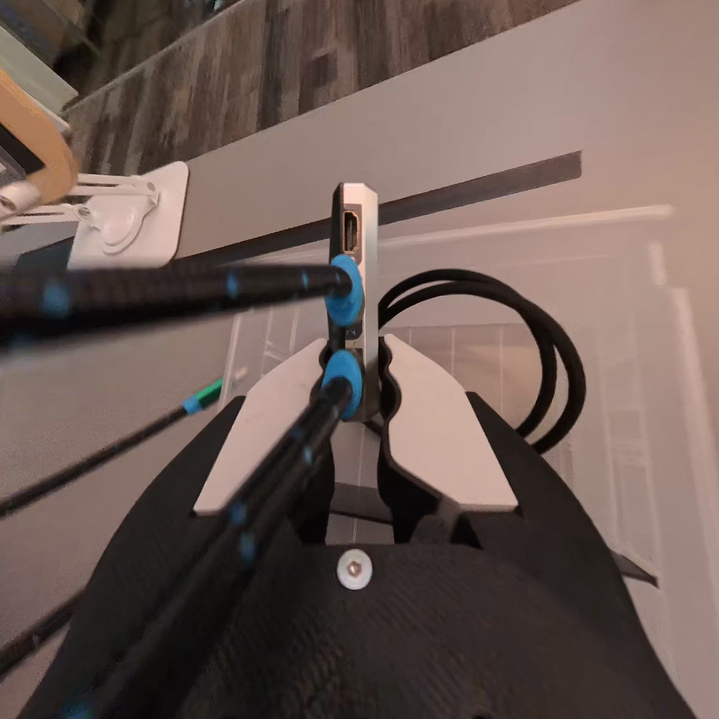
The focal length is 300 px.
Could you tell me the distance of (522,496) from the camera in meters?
0.07

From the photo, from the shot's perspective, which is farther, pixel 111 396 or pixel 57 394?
pixel 57 394

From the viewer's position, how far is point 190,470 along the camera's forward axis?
0.234 ft

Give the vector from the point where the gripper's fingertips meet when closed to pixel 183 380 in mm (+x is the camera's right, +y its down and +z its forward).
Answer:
(-191, 30, 186)

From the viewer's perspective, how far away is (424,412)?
87mm

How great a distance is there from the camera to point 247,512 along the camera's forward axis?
0.06m

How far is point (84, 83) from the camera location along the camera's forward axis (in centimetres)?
249.5

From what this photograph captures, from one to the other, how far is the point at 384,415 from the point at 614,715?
0.257ft

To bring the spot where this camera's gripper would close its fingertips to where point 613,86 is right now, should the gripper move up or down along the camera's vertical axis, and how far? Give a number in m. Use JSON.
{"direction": "up", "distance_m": 0.210}

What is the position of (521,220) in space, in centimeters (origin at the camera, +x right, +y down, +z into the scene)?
(13.0, -11.2, 24.2)

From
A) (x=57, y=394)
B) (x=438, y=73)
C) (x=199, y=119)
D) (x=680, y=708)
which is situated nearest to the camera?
(x=680, y=708)

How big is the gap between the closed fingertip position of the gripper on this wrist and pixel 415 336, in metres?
0.12

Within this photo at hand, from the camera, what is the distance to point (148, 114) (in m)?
1.99

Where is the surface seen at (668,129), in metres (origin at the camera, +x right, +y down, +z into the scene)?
(0.225, -0.167, 0.220)

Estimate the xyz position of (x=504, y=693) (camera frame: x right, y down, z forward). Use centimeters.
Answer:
(1.8, 4.2, 3.8)

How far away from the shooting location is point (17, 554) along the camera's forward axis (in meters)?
0.36

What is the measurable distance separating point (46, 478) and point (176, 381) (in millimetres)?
224

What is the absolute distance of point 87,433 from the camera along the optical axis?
0.37 metres

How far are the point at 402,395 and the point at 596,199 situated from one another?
0.25m

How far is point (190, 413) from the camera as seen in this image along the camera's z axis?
30.0 cm

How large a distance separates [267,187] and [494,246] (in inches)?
10.58

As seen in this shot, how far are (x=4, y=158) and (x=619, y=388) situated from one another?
0.48 metres

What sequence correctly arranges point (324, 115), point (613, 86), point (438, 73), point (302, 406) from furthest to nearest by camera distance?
1. point (324, 115)
2. point (438, 73)
3. point (613, 86)
4. point (302, 406)

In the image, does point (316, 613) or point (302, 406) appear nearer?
point (316, 613)

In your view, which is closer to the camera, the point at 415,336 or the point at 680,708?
the point at 680,708

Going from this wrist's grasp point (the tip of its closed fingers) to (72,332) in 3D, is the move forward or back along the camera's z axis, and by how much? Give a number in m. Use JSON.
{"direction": "back", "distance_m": 0.109}

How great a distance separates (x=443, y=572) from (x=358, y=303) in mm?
80
